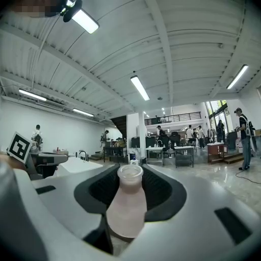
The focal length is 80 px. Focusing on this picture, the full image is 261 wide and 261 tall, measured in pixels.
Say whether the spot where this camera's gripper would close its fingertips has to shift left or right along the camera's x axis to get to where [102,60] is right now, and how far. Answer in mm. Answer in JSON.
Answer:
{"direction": "left", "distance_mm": 684}

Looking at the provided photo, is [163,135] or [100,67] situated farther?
[163,135]

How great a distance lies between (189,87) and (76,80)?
13.293 ft

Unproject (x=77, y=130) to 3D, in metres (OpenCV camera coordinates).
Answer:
(-3.627, 0.039, 4.669)

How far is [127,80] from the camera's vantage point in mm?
2222

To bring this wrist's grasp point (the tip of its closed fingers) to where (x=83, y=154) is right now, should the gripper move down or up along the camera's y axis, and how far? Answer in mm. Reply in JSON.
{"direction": "down", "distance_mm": 761}

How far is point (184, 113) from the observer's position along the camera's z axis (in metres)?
5.40

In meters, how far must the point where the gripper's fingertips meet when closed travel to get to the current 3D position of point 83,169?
1.94

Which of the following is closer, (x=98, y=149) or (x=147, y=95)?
(x=147, y=95)

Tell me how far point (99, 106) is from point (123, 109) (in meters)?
1.39

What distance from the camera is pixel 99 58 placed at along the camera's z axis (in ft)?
4.45

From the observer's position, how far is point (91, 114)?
166.71 inches

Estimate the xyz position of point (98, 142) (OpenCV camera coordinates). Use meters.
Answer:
(-2.581, 1.023, 5.982)

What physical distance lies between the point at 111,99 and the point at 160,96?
7.284 feet

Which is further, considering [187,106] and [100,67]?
[187,106]

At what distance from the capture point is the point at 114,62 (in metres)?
1.54

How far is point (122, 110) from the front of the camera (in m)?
4.53

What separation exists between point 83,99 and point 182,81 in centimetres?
411.6

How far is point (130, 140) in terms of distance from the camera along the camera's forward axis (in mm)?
4611

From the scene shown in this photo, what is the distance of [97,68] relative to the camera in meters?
1.63

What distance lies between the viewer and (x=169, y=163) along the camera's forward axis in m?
3.34

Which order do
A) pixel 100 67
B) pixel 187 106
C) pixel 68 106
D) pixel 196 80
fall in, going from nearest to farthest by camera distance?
pixel 100 67 → pixel 196 80 → pixel 68 106 → pixel 187 106

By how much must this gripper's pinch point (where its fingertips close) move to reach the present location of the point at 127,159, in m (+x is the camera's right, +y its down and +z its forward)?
(-0.177, 1.576, 4.028)

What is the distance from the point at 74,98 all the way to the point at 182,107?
7313 millimetres

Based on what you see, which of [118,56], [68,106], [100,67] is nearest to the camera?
[118,56]

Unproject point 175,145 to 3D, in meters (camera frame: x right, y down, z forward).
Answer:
(2.286, 0.768, 3.523)

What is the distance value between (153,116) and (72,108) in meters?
6.20
